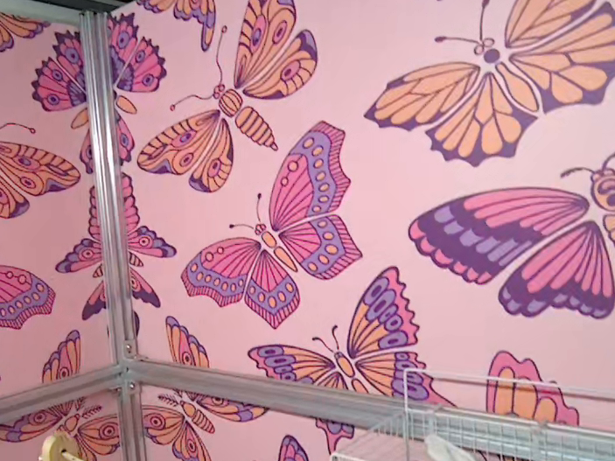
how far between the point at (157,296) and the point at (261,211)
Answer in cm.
About 25.0 cm.
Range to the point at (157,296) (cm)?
About 93.3 cm.
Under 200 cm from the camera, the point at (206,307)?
Yep.
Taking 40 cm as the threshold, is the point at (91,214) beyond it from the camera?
Yep.
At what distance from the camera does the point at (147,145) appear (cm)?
About 92.3 cm.
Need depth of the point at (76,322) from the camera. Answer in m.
About 0.909 m.
